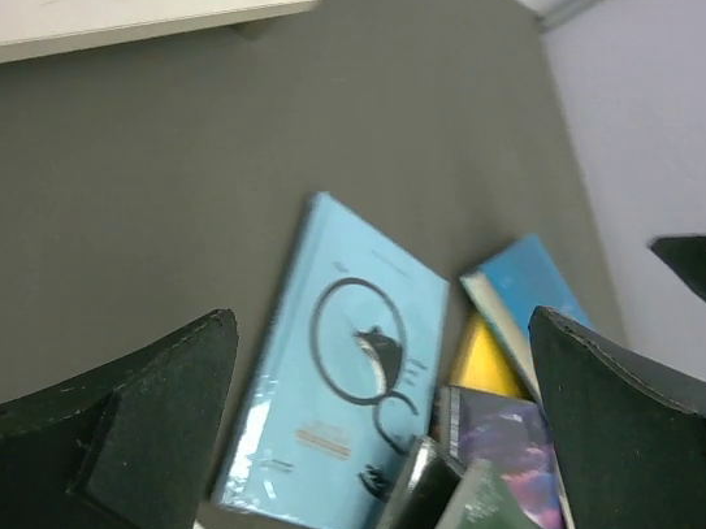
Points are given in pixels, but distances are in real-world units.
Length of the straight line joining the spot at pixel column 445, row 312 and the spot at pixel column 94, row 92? 31.3 centimeters
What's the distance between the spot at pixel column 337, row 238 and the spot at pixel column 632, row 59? 69.0 centimeters
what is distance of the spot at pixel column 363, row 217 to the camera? 41.5 centimeters
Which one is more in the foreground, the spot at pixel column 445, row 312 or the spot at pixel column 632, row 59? the spot at pixel column 445, row 312
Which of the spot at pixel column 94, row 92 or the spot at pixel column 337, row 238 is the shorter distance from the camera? the spot at pixel column 94, row 92
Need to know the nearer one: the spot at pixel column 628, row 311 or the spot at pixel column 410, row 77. the spot at pixel column 410, row 77
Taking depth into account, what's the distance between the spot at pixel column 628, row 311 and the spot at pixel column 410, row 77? 52.7 centimeters
